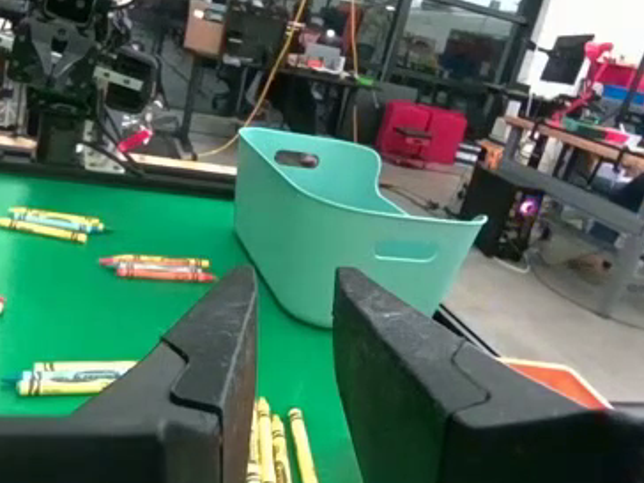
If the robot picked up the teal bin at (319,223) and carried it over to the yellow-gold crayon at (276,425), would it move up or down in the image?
down
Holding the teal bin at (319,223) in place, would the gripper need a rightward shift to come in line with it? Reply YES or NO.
YES
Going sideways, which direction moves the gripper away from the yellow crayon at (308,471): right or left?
left
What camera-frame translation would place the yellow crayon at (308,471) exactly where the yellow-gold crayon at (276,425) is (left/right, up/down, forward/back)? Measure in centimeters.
2 centimetres to the left / 1 centimetre up / 3 centimetres forward
